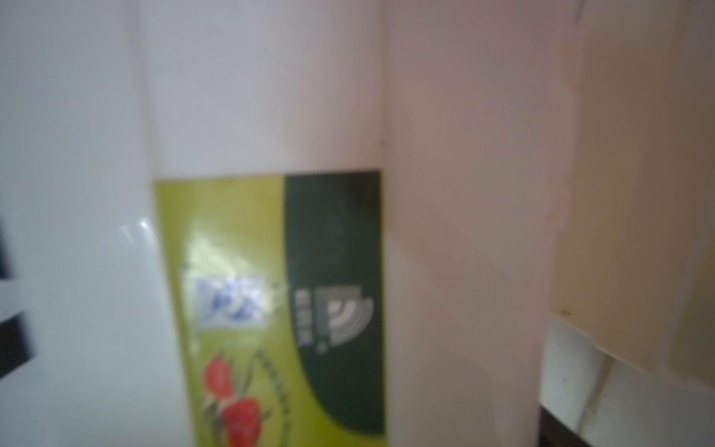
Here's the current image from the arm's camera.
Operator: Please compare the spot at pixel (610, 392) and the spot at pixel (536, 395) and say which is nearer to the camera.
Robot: spot at pixel (536, 395)
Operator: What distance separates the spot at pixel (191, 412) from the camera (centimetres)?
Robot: 6.0
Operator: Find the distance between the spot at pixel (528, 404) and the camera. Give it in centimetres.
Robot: 7.1
